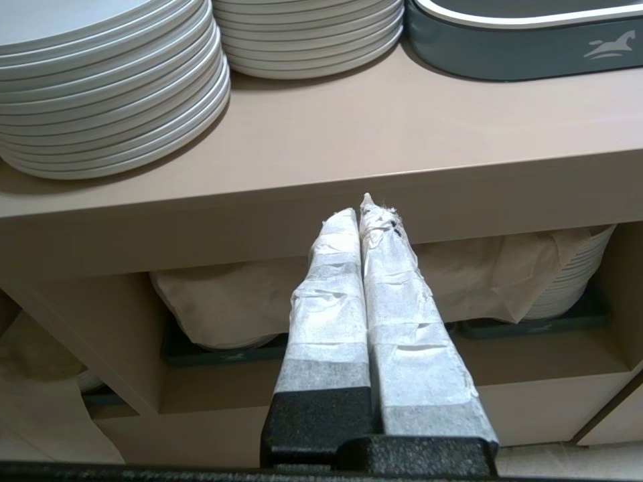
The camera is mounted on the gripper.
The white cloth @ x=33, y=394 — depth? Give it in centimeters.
72.6 cm.
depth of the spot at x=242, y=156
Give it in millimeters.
388 mm.
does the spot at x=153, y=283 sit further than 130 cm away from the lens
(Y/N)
N.
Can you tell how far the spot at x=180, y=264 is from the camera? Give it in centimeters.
42.3 cm.
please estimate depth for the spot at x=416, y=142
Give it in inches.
14.7 in.
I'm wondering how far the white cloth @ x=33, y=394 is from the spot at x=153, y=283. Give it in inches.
11.3 in.
